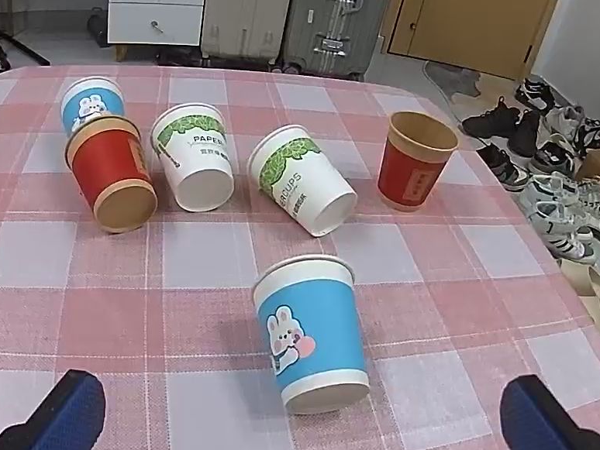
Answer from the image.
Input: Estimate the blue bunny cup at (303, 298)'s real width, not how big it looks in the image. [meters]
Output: roughly 0.061 m
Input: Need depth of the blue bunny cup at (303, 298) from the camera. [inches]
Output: roughly 11.5 in
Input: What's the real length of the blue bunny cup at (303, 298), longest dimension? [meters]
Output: roughly 0.100 m
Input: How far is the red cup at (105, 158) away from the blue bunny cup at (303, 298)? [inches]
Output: roughly 8.2 in
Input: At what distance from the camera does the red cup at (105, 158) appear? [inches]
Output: roughly 14.5 in
